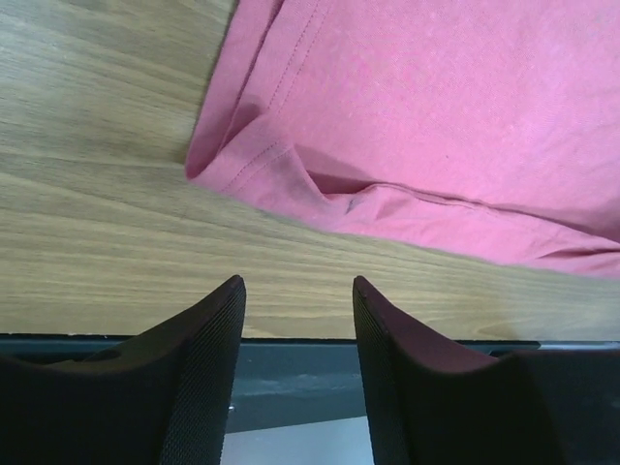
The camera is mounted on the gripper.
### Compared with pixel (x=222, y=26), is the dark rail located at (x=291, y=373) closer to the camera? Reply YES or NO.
NO

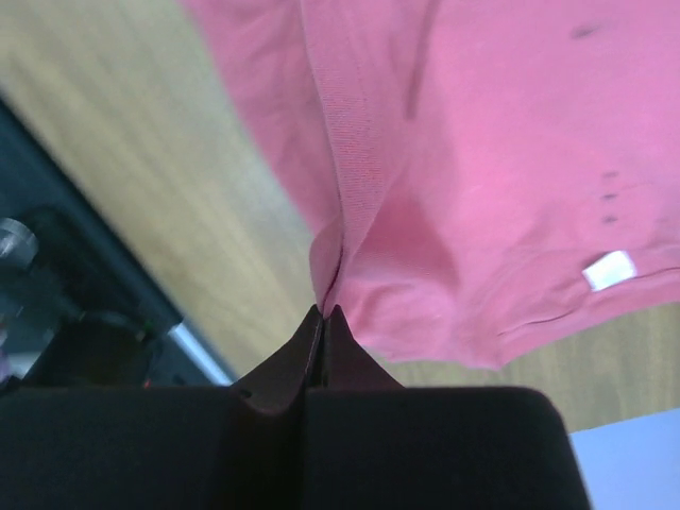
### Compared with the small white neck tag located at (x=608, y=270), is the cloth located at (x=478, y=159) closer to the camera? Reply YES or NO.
YES

